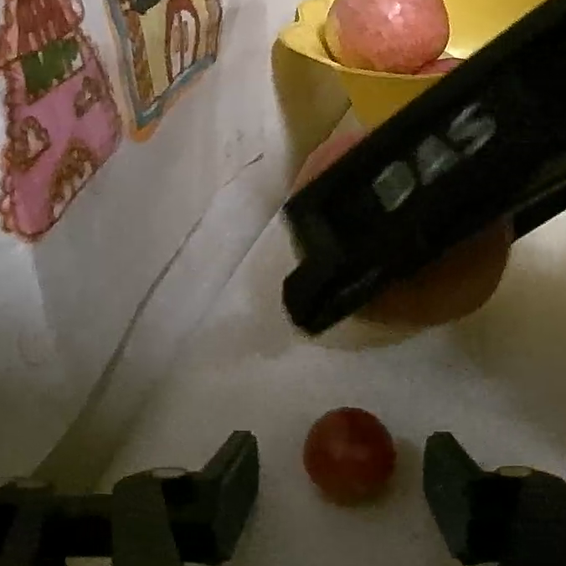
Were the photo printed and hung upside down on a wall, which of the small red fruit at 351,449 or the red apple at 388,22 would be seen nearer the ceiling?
the small red fruit
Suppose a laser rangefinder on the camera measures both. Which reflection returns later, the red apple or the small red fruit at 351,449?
the red apple
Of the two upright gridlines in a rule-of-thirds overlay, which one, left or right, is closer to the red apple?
right
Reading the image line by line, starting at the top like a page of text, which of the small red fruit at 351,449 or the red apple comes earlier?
the red apple
